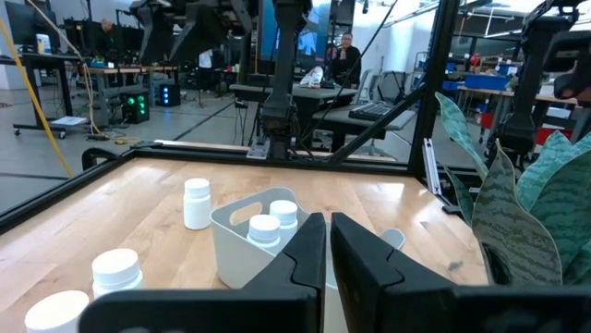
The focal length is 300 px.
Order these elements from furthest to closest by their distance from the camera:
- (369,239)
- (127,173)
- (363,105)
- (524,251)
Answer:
(363,105)
(127,173)
(524,251)
(369,239)

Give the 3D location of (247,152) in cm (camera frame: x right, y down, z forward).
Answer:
(-14.1, -4.9, 84.4)

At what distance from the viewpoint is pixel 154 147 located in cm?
81.1

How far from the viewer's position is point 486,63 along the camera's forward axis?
153.65 inches

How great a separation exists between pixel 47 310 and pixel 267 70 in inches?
46.49

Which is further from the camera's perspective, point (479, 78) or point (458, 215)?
point (479, 78)

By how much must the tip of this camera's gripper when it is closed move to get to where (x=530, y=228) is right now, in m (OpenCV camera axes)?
(0.114, 0.012, 0.048)

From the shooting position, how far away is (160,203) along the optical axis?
0.534 m

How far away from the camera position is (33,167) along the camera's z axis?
240.6cm

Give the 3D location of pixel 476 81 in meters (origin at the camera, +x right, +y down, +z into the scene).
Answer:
(2.027, -0.998, 3.376)

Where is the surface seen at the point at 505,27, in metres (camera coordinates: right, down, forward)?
(2.744, -1.880, 3.908)

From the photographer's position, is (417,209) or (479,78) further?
(479,78)

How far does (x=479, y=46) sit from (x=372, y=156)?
13.754ft

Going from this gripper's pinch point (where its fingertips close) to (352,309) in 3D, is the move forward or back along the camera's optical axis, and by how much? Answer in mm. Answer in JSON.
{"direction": "back", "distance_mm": 29}

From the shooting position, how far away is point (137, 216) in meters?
0.484

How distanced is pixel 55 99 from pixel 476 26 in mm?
5559

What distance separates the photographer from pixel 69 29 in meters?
3.304

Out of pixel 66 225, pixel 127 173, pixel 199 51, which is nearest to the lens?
pixel 199 51

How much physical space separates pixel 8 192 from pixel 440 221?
2.630m

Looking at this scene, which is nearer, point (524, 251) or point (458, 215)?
point (524, 251)

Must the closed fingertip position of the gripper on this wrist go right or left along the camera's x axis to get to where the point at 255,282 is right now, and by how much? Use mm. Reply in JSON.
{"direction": "left", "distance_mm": 19}

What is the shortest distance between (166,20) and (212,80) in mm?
4349

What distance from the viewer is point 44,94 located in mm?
3689

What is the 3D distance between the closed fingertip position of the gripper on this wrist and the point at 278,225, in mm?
247

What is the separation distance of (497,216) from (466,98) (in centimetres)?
426.1

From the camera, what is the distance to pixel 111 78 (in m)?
3.674

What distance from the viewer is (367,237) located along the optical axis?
0.272 feet
